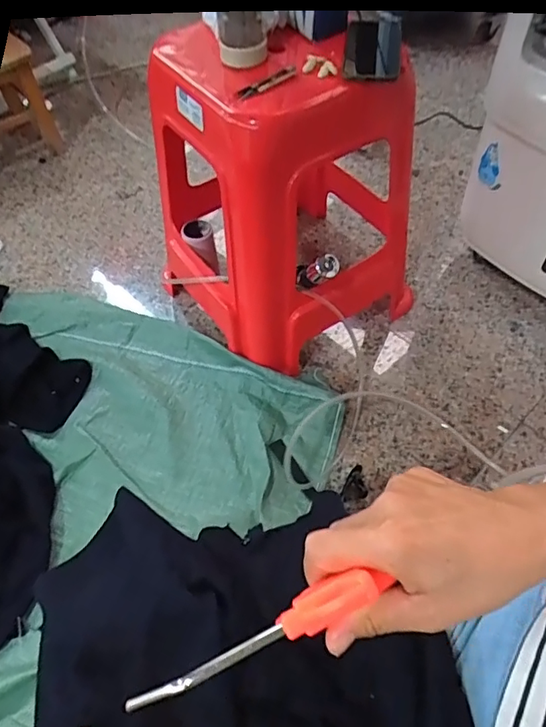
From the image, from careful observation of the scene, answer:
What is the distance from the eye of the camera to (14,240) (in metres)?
1.23

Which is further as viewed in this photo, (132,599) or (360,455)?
(360,455)

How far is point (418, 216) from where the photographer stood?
123.7 cm

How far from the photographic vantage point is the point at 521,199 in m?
0.92

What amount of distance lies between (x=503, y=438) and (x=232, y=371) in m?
0.50

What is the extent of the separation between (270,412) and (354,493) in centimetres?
20.8

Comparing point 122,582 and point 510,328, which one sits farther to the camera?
point 510,328

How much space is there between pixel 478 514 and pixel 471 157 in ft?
4.38

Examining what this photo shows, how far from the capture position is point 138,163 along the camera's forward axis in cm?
138.3

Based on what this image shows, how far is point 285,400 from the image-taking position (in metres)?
0.94

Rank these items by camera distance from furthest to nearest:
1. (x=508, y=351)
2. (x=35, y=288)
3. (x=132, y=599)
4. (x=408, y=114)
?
1. (x=35, y=288)
2. (x=508, y=351)
3. (x=408, y=114)
4. (x=132, y=599)

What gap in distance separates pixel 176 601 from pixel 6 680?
0.51 metres

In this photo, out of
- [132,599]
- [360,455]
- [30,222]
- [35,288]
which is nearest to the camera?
[132,599]

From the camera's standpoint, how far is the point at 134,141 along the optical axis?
141.8 cm

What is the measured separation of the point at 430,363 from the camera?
101.1 cm

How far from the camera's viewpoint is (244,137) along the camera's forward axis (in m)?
0.66

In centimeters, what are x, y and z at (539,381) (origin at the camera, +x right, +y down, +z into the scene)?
(50.4, 3.3, 97.8)

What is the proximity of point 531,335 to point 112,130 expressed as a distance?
120.8 centimetres

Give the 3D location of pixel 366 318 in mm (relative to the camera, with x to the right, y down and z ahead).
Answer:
(195, -93, 1073)

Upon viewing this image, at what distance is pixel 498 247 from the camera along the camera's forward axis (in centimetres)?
105.0

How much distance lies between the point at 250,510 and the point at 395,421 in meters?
0.31

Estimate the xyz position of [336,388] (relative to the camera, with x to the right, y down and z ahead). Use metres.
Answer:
(0.121, 0.047, 0.984)

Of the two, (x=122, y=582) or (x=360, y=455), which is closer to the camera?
(x=122, y=582)
